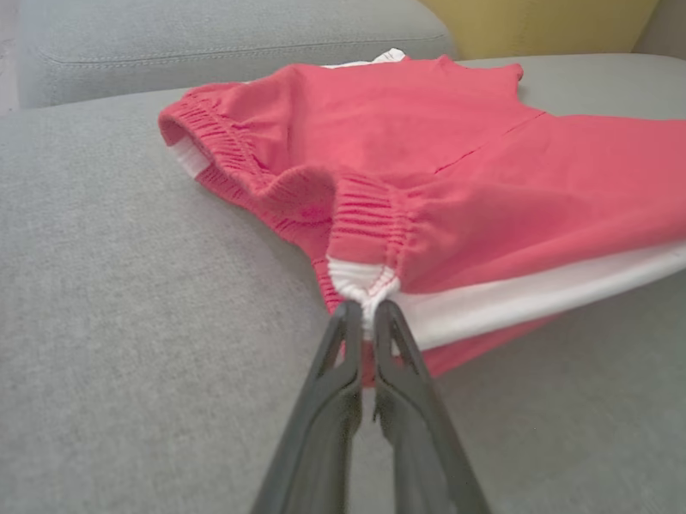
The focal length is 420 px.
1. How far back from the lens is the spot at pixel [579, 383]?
0.165 metres
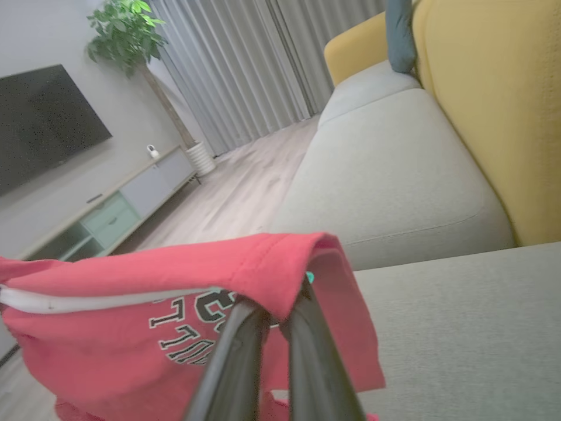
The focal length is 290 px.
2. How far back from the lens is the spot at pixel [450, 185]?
0.637 metres
